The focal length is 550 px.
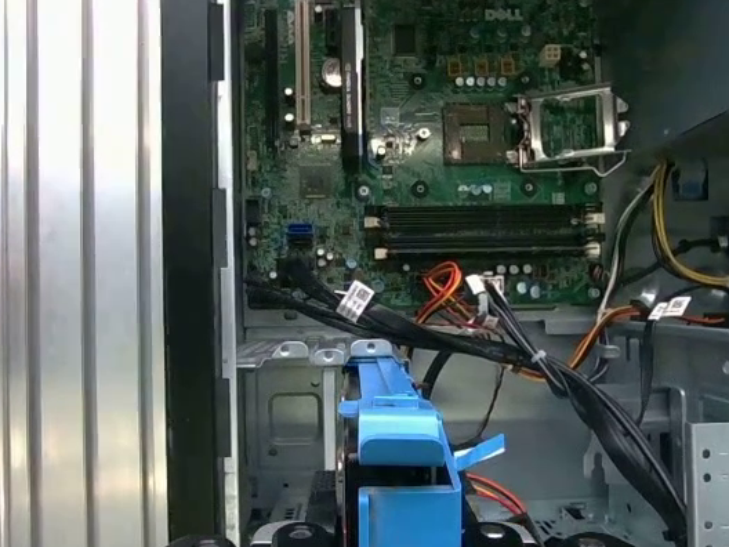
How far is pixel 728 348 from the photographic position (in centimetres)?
25.7

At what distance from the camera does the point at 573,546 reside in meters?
0.109

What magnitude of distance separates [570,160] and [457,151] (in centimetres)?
7.6

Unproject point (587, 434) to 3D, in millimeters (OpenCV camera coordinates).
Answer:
(160, 116, 394)

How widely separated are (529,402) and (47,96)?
1.343ft

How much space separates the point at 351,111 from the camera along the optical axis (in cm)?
30.7

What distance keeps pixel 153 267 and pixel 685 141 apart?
0.350 m

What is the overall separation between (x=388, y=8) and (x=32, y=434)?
39.0 cm

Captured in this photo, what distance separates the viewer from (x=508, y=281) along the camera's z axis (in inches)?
14.66

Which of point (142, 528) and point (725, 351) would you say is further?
point (142, 528)

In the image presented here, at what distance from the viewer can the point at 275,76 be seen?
1.217 feet

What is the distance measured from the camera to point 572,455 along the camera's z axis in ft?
1.287

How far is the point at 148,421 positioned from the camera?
384 mm

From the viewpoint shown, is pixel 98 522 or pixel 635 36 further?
pixel 98 522

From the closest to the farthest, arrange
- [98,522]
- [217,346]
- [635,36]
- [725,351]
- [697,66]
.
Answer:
[217,346], [725,351], [697,66], [635,36], [98,522]

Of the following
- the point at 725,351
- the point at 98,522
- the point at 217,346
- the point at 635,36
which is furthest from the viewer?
the point at 98,522

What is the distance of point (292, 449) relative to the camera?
379 mm

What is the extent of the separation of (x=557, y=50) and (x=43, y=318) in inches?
15.86

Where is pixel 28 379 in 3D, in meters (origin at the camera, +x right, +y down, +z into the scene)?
(-0.239, 0.075, 0.379)

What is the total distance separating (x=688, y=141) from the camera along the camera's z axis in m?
0.318

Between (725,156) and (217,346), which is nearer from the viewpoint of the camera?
(217,346)

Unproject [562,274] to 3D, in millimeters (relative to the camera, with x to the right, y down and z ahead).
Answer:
(136, 1, 379)

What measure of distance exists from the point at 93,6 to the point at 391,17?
0.708ft
